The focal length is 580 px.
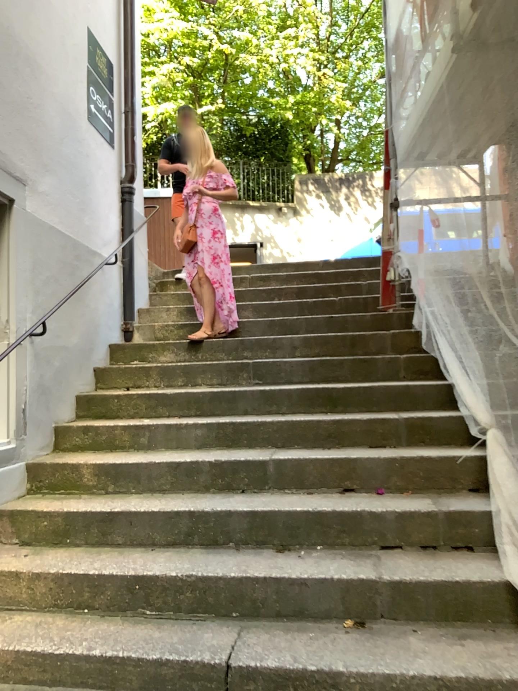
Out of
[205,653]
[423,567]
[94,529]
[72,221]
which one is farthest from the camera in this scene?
[72,221]

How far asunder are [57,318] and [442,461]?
2.37m

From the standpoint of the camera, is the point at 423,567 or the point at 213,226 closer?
the point at 423,567

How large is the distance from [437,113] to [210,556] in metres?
2.66

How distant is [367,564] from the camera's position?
91.2 inches

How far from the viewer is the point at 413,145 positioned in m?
3.92

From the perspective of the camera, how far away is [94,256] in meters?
4.27

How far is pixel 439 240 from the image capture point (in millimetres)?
3449

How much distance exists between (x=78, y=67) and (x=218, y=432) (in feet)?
8.87

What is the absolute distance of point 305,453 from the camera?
3055 millimetres

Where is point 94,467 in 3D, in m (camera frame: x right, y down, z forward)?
(-0.89, 0.66, 3.12)

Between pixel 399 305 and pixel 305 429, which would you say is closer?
pixel 305 429

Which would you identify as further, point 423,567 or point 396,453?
point 396,453

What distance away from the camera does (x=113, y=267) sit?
15.6 ft

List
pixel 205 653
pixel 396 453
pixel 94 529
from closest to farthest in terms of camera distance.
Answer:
pixel 205 653
pixel 94 529
pixel 396 453

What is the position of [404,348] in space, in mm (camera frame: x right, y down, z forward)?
(996, 32, 3994)

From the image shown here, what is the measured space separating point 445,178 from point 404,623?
2289mm

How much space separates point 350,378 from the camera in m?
3.66

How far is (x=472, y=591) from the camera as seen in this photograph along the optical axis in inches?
85.6

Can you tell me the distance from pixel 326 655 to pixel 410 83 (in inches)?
143

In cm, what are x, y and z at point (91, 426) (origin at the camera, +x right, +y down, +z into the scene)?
(-103, 51, 354)

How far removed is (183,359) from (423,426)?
1823mm

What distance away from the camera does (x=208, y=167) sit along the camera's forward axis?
4480 mm
